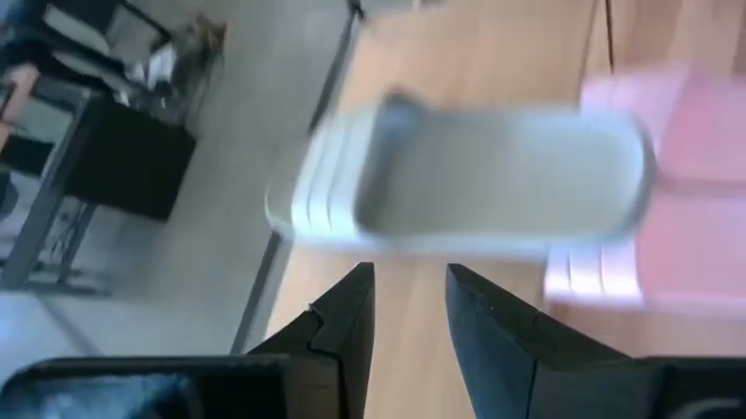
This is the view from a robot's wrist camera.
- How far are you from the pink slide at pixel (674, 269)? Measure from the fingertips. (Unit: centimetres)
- That's about 26.4 cm.
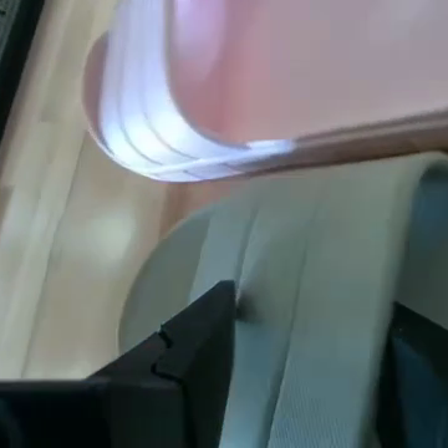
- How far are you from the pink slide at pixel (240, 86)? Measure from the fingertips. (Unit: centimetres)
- That's about 9.0 cm.
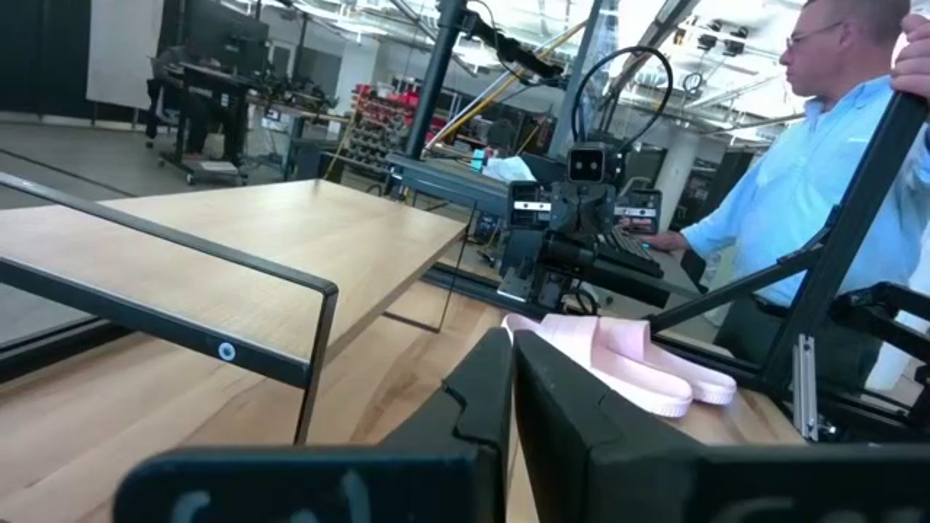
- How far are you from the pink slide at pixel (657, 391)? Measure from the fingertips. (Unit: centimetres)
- That's about 43.0 cm.
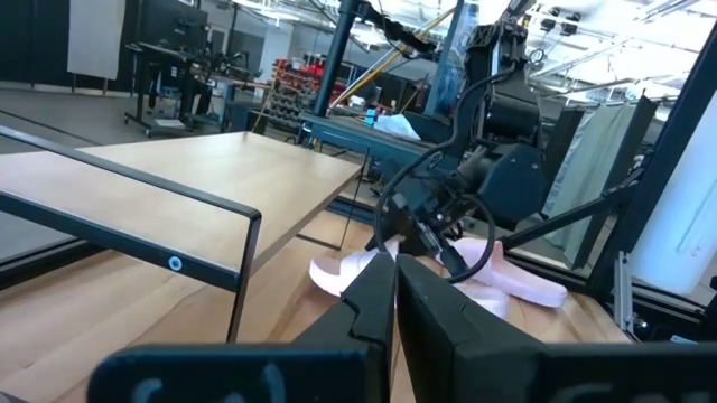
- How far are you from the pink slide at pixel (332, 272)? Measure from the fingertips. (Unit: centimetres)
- That's about 30.3 cm.
